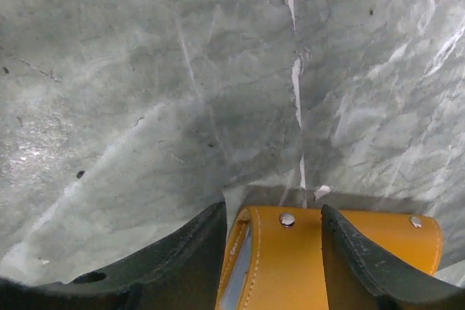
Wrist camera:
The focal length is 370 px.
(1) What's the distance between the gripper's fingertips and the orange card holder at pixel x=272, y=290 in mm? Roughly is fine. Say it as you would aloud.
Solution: Thirty-three millimetres
